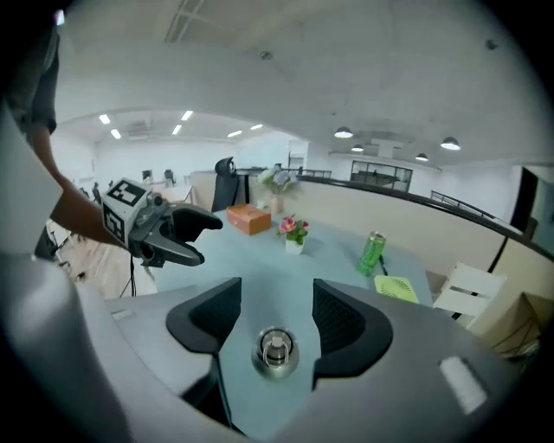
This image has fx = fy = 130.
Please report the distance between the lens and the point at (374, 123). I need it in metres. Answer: 3.98 m.
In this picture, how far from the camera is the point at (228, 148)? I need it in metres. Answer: 7.20 m.
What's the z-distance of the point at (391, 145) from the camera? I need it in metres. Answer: 4.41 m.
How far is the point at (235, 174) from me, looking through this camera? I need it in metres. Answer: 1.05 m.
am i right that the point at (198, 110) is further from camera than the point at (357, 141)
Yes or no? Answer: No.
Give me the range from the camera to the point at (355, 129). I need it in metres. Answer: 4.92 m.
